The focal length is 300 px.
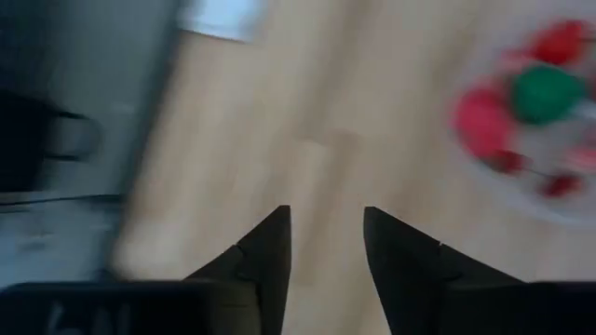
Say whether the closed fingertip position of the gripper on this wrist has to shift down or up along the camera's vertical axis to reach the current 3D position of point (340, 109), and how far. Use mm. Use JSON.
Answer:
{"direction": "up", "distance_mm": 91}

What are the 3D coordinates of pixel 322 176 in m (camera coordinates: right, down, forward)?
(0.027, 0.007, 0.355)

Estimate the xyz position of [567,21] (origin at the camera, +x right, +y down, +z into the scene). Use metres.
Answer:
(0.251, -0.140, 0.281)

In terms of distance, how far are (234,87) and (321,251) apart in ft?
0.79

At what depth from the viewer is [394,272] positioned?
0.08 metres

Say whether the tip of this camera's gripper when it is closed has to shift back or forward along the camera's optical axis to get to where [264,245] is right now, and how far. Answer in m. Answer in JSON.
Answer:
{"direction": "back", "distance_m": 0.035}

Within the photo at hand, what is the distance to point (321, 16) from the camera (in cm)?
36.7

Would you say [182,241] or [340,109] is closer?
[340,109]

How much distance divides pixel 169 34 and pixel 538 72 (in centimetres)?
45.6

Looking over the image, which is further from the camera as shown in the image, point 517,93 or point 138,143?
point 138,143

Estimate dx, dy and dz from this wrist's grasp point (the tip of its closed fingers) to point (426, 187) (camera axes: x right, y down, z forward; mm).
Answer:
(123, -1, 208)

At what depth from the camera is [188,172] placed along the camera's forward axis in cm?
41.7

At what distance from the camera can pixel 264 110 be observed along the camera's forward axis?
38.5cm

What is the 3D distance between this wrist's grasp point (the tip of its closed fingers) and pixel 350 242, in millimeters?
244

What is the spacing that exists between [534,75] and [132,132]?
1.645 feet

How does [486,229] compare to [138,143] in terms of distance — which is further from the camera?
[138,143]

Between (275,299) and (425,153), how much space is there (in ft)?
0.94

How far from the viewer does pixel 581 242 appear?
27.3 centimetres

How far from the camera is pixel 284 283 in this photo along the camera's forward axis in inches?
3.58

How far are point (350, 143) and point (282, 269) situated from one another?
275mm

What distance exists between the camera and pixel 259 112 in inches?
15.23

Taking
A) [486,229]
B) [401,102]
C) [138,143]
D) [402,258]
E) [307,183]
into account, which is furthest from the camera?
[138,143]

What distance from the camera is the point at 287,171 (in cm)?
37.0

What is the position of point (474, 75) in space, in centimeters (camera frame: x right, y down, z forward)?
(18.0, -9.8, 30.9)

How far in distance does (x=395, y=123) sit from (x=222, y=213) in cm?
24.3

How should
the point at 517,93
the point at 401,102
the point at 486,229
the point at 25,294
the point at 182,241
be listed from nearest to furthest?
the point at 25,294 → the point at 517,93 → the point at 486,229 → the point at 401,102 → the point at 182,241

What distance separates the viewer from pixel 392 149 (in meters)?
0.33
